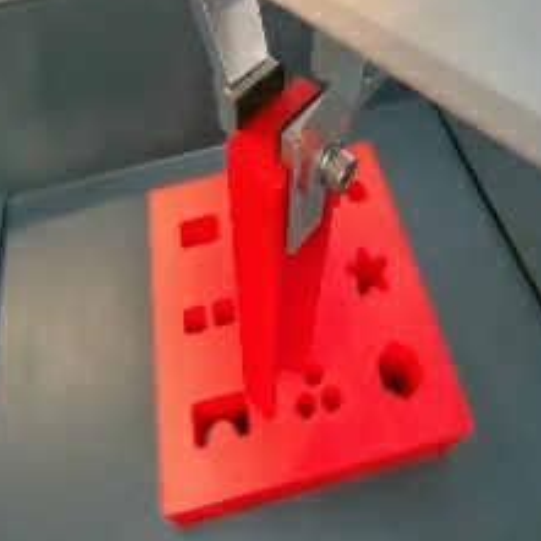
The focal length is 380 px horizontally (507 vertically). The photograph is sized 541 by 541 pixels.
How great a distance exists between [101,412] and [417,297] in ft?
0.94

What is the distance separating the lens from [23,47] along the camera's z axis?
0.36 m

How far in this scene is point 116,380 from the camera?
34.5cm

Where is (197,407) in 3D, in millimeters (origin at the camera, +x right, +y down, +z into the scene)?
(-56, 79, 289)

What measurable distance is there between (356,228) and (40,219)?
0.35 meters

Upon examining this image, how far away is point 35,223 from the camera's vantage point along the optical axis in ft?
1.38

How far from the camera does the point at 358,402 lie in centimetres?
28.7

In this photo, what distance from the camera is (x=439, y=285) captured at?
386mm

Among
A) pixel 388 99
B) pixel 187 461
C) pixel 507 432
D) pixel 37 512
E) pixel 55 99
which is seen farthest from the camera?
pixel 388 99

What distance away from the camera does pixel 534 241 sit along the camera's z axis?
0.38 meters

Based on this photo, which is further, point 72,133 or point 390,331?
point 72,133

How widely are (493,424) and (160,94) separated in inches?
16.07

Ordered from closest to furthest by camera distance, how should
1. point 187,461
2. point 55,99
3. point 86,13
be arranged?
point 187,461 < point 86,13 < point 55,99

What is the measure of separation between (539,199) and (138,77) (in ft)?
1.36

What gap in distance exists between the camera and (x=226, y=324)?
33.4cm

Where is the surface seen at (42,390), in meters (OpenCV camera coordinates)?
(-0.210, 0.083, 0.340)

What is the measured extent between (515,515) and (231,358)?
0.24 m

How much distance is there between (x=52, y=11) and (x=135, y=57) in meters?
0.08

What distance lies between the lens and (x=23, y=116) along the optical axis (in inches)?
15.57

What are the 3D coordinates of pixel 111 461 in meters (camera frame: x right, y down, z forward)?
(-0.136, 0.122, 0.315)

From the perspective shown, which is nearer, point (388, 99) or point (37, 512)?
point (37, 512)

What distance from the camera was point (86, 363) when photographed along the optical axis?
0.35 meters

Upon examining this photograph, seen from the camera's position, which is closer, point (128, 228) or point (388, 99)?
point (128, 228)
